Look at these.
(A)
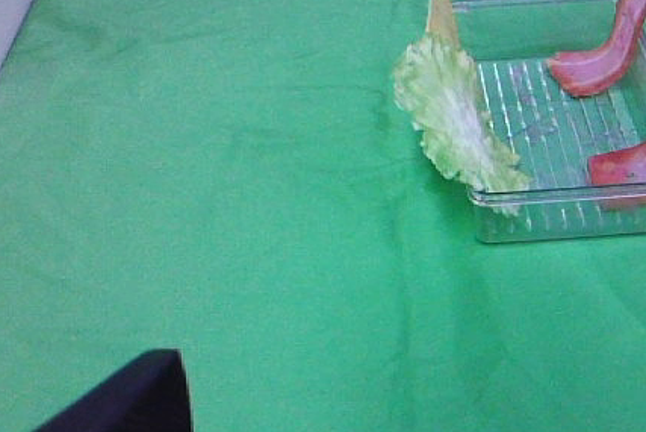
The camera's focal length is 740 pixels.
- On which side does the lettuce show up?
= right
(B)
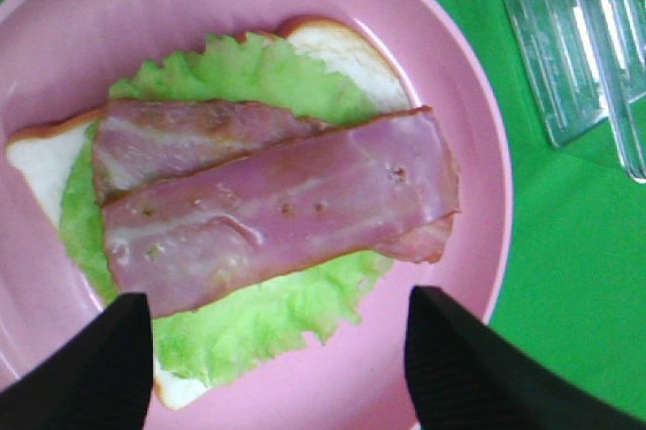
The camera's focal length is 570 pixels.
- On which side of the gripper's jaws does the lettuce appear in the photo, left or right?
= left
